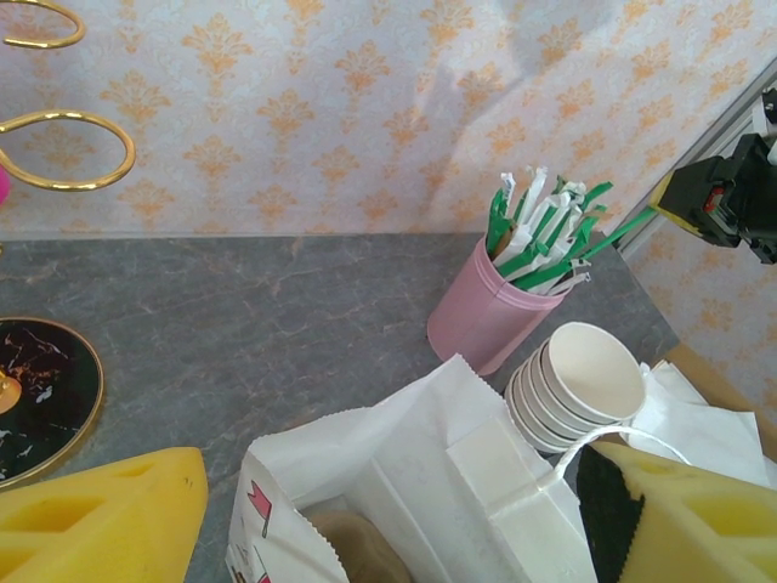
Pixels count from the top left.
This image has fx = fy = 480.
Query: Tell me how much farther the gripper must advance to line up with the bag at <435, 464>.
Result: 147 mm.
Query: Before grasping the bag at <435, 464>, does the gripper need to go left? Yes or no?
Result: No.
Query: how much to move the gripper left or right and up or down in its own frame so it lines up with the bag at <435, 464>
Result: Right by 29 mm, then down by 149 mm.
